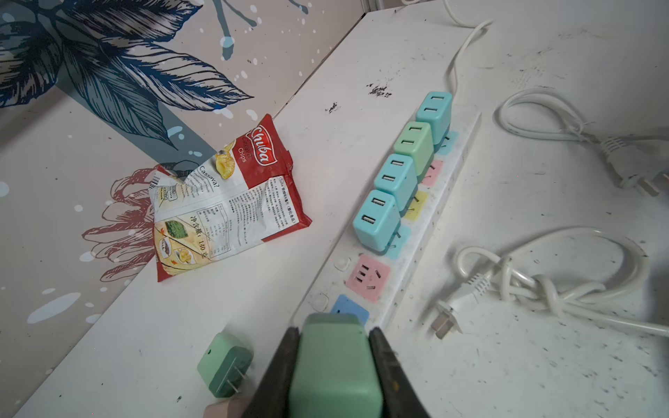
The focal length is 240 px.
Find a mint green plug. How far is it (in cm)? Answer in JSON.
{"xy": [335, 388], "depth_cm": 6.2}
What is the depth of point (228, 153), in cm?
34.0
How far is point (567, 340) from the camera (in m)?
0.171
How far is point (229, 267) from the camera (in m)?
0.347
